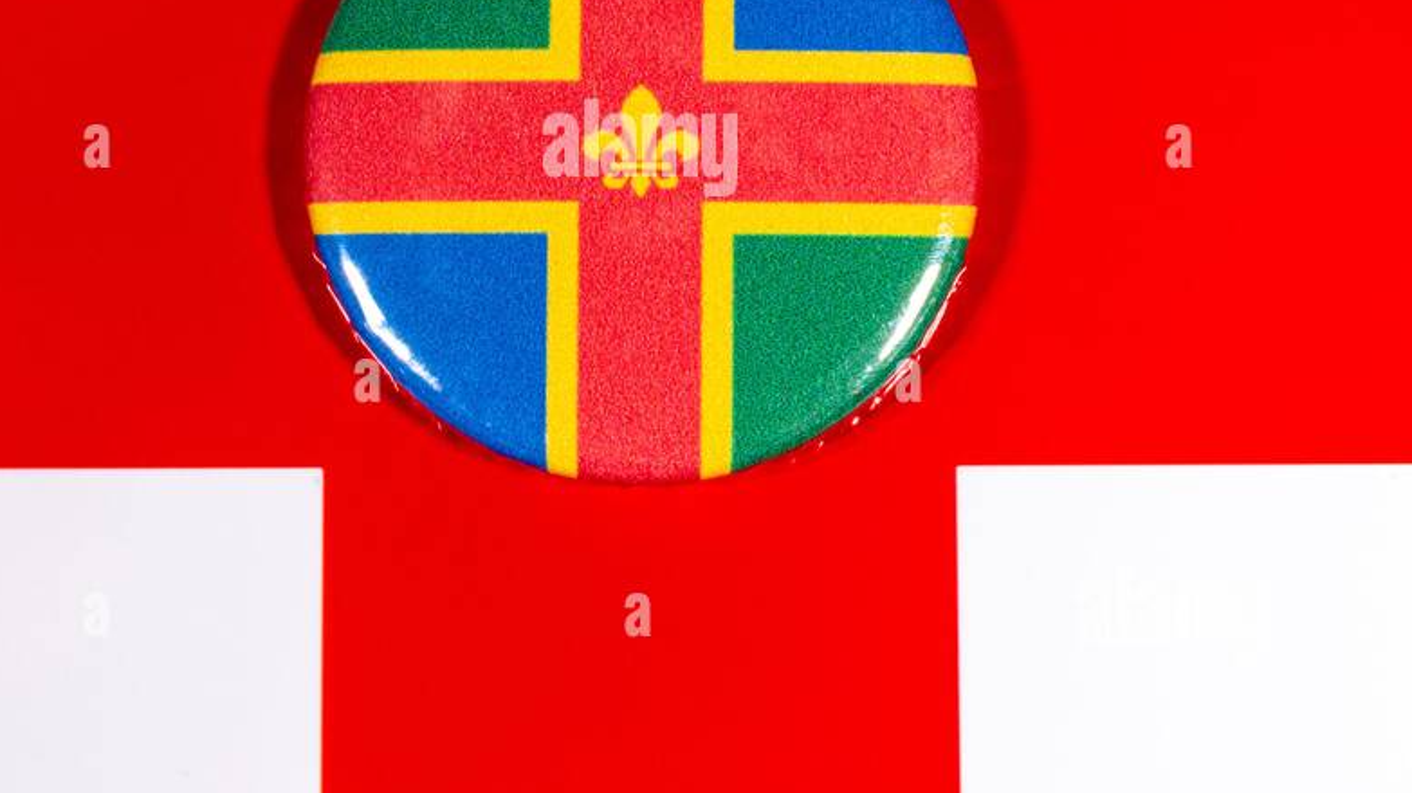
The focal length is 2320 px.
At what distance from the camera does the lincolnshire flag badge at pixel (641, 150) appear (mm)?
In this image, the depth of the lincolnshire flag badge at pixel (641, 150) is roughly 86 millimeters.

